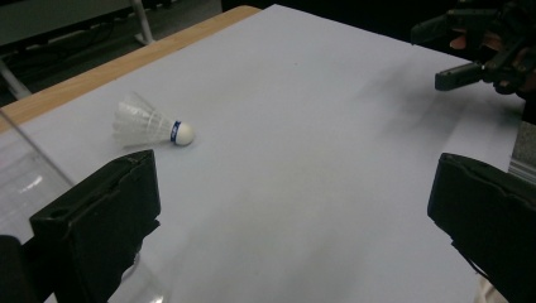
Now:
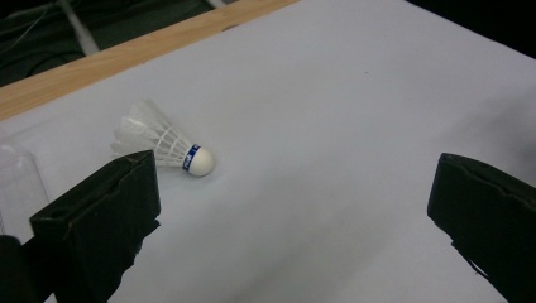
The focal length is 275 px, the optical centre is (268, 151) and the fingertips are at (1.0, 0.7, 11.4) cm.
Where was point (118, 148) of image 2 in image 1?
[118, 127]
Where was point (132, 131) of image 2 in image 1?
[128, 112]
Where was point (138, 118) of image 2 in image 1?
[131, 102]
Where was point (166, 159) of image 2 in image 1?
[157, 133]
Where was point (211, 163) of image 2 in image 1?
[192, 135]
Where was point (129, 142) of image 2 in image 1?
[127, 121]
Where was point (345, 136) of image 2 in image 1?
[289, 105]
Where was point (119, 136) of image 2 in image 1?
[118, 117]
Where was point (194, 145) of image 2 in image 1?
[176, 121]
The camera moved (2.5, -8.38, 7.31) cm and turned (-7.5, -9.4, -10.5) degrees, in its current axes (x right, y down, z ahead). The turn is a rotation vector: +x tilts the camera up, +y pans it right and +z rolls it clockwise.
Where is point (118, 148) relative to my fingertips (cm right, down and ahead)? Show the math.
Match in image 1: (118, 127)
Lens distortion: small
Without the rotation = (118, 127) rotated by (7.5, 9.4, 10.5) degrees = (179, 71)
Disparity in y = 71 - 148 = -77 px
Pixels from centre = 71 - 151 = -80 px
Depth = (focal length * move down - pixels from centre * move ahead) / disparity = (275 * (-8.38) - (-80) * 7.31) / (-77) = (-2304.5 - (-584.8)) / (-77) = -1719.7 / (-77) = 22.3 cm
Right of the camera = (x - centre x) * depth / focal length = (118 - 268) * 22.3 / 275 = -12.2 cm
Down from the camera = (y - centre y) * depth / focal length = (148 - 151) * 22.3 / 275 = -0.2 cm
Offset = (right, down, depth) - fingertips = (-12.2, -0.2, 22.3) - (1.0, 0.7, 11.4) = (-13.2, -0.9, 10.9) cm
Would closing now pinch that exact spot? no
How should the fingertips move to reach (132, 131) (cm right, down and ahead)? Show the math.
Match in image 1: (128, 112)
Lens distortion: small
Without the rotation = (128, 112) rotated by (7.5, 9.4, 10.5) degrees = (189, 58)
Disparity in y = 58 - 131 = -73 px
Pixels from centre = 58 - 151 = -93 px
Depth = (focal length * move down - pixels from centre * move ahead) / disparity = (275 * (-8.38) - (-93) * 7.31) / (-73) = (-2304.5 - (-679.83)) / (-73) = -1624.67 / (-73) = 22.3 cm
Right of the camera = (x - centre x) * depth / focal length = (132 - 268) * 22.3 / 275 = -11.0 cm
Down from the camera = (y - centre y) * depth / focal length = (131 - 151) * 22.3 / 275 = -1.6 cm
Offset = (right, down, depth) - fingertips = (-11.0, -1.6, 22.3) - (1.0, 0.7, 11.4) = (-12.0, -2.3, 10.9) cm
Would closing now pinch that exact spot? no
